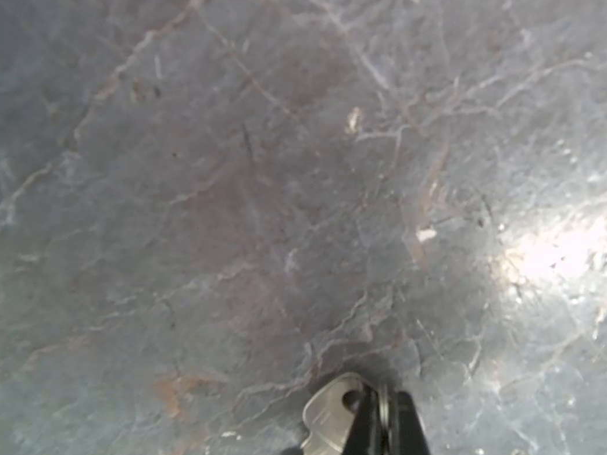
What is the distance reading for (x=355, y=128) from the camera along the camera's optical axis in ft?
0.255

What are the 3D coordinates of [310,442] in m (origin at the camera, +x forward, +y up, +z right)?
(0.112, -0.054, 0.003)

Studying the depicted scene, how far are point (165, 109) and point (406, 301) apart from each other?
6.4 centimetres

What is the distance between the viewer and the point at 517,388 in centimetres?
9.3

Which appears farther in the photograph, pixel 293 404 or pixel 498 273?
pixel 293 404

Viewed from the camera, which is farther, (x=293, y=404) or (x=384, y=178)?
(x=293, y=404)

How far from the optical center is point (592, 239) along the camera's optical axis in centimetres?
7.5

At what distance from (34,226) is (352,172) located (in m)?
0.073

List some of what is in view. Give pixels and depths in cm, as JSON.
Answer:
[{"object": "lilac-tag key", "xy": [320, 439], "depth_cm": 11.1}]

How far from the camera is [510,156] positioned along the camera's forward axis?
7.3 centimetres

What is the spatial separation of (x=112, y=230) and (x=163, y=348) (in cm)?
3.0

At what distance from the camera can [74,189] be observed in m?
0.096

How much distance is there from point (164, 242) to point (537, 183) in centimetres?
8.3

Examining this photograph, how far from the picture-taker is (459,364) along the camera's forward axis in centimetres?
9.3

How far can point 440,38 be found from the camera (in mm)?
68

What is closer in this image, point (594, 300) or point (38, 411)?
point (594, 300)

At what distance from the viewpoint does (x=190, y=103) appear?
0.083 metres

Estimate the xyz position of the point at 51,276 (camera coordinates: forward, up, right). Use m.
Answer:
(0.106, -0.010, -0.057)
